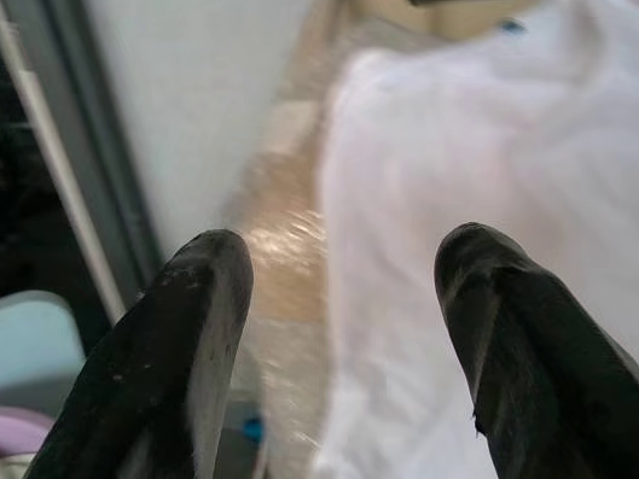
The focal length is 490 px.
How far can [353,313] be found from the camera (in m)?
0.181

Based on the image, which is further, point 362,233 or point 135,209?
point 135,209

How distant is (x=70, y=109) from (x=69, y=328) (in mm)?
346

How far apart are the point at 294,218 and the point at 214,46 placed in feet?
1.815

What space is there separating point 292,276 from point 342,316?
2.5 cm

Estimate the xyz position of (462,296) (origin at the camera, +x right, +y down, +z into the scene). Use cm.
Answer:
(2.5, 1.0, 8.8)

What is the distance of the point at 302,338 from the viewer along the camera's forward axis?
0.645 ft

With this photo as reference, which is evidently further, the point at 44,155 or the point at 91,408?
the point at 44,155

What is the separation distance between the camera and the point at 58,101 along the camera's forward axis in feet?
2.126

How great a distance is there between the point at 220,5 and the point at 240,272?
0.627 m

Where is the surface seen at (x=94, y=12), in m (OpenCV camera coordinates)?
(-0.297, -0.300, 0.636)

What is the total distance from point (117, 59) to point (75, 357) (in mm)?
420

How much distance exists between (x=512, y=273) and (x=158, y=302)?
0.175ft

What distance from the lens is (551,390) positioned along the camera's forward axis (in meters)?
0.061

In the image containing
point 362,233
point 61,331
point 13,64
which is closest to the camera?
point 362,233

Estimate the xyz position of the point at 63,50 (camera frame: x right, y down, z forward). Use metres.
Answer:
(-0.331, -0.245, 0.622)

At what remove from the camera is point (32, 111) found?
2.190 ft

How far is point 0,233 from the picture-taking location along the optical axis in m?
0.871

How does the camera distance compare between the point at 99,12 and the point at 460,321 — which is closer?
the point at 460,321

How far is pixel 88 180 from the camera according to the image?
718 millimetres

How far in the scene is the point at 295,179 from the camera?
193 mm

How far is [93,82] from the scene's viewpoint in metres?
0.661

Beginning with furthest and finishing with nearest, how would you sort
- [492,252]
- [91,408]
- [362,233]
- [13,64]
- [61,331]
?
[13,64] → [61,331] → [362,233] → [492,252] → [91,408]
